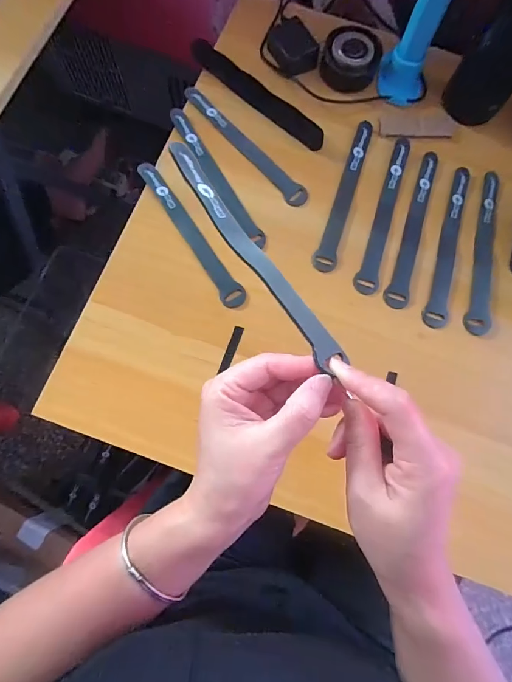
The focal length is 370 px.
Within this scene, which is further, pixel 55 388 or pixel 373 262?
pixel 373 262

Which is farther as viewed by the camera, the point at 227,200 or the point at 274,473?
the point at 227,200

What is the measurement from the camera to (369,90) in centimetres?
48.9

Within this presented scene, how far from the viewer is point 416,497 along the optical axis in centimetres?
19.0

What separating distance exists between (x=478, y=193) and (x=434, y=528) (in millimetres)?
410

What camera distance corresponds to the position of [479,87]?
456mm

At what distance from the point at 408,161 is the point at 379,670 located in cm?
49.2

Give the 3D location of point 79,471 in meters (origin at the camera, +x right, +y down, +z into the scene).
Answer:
(-0.338, 0.250, 0.704)

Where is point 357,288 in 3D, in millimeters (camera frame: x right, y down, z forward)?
(110, -57, 397)

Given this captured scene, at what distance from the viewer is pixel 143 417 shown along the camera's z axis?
1.192 ft

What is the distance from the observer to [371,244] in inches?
16.31

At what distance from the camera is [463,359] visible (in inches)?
14.99

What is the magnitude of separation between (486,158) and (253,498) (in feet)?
1.64

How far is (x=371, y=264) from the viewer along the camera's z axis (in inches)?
16.00

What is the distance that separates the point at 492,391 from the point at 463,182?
9.99 inches

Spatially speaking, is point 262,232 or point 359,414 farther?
point 262,232

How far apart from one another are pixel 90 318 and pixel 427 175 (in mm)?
421

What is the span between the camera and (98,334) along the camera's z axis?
0.37 metres

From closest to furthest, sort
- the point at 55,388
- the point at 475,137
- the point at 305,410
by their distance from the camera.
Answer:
1. the point at 305,410
2. the point at 55,388
3. the point at 475,137

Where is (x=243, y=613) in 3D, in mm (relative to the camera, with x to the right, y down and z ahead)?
(-10, 223, 301)

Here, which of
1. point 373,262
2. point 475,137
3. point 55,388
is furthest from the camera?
point 475,137

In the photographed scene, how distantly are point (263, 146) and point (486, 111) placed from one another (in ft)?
0.95

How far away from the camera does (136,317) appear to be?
1.263ft
